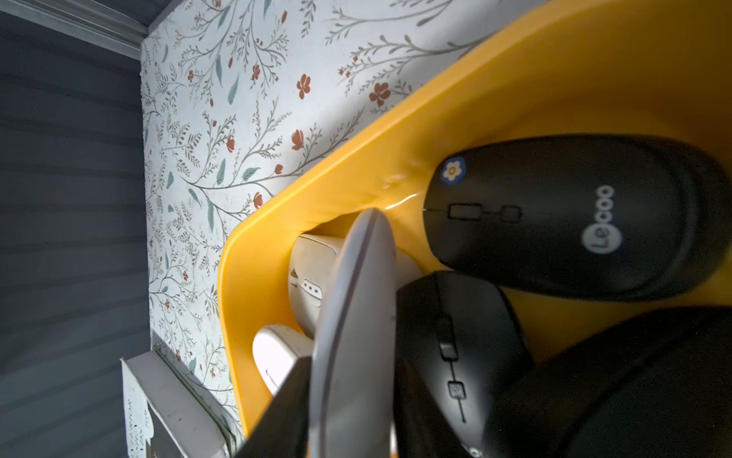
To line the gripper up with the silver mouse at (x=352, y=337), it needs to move 0.1 centimetres to the left.
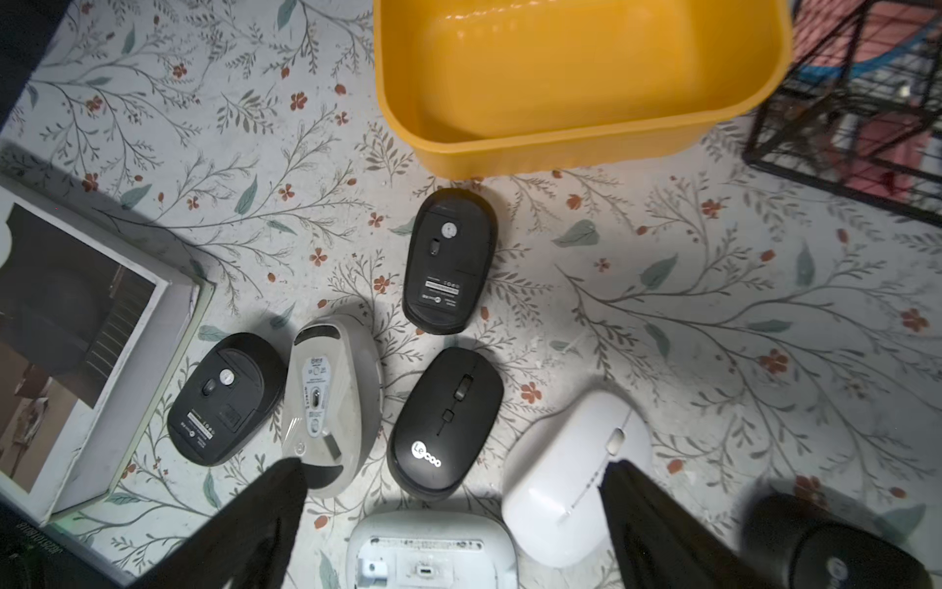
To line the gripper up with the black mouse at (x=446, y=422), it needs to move 0.8 centimetres to the left.
